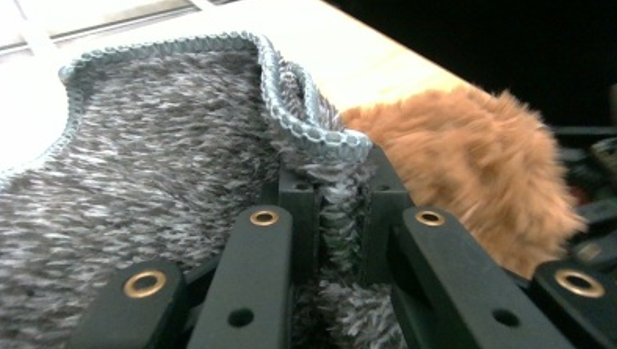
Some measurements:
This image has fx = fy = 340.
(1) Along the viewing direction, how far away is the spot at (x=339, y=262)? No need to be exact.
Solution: Roughly 10 centimeters from the viewpoint.
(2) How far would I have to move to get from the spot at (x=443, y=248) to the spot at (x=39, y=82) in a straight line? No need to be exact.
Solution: roughly 42 centimeters
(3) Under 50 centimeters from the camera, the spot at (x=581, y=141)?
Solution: Yes
